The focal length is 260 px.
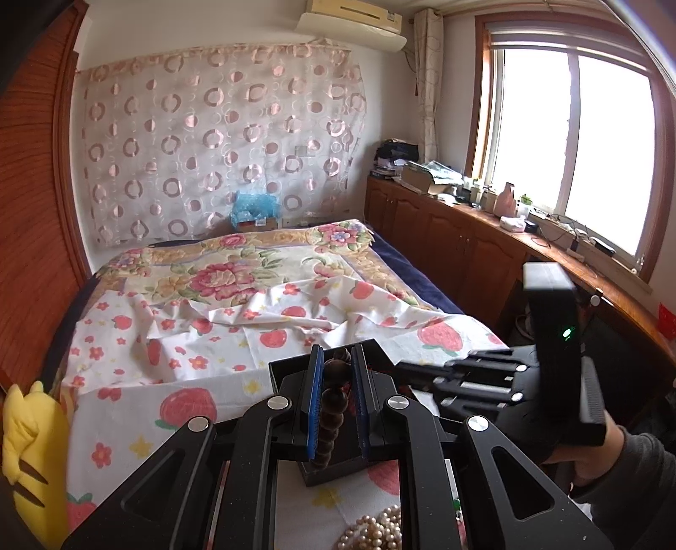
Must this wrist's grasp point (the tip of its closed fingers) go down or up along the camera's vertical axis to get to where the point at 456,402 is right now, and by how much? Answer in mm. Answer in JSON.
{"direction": "down", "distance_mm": 41}

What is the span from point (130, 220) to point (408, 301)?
1980 mm

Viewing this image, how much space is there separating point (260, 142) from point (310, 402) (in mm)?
2006

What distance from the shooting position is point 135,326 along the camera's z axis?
65.5 cm

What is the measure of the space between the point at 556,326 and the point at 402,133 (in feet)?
7.991

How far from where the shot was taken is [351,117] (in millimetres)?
1769

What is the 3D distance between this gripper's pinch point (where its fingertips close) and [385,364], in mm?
167

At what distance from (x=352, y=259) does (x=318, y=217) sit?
41.04 inches

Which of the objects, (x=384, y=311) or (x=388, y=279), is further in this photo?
(x=388, y=279)

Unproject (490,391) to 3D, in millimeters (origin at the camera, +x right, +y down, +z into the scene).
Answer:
(103, 69, 143)

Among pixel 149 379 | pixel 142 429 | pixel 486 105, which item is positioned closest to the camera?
pixel 142 429

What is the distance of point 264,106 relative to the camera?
1496 millimetres

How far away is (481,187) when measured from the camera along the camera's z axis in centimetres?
150.8

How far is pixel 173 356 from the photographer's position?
55.8 cm

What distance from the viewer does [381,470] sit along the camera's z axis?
0.709ft

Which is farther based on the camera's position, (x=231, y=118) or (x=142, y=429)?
(x=231, y=118)

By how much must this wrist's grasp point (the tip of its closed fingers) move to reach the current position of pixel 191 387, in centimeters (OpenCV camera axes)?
(-18.4, 9.1, 14.3)

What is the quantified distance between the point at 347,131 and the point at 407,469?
7.194 feet

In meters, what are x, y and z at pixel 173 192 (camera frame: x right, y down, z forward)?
(-1.199, -0.694, 1.532)

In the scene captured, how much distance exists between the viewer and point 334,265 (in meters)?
1.144

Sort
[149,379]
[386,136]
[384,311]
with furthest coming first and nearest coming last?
[386,136] > [384,311] > [149,379]

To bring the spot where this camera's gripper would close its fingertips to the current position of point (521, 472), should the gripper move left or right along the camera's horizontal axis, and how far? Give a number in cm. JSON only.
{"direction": "right", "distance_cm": 4.8}

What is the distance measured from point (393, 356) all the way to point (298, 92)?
196.8 cm

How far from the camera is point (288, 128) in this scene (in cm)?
166.5

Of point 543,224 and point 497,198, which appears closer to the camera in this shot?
point 543,224

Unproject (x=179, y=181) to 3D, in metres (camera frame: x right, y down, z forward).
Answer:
(-1.140, -0.768, 1.512)

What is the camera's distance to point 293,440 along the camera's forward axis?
0.209ft
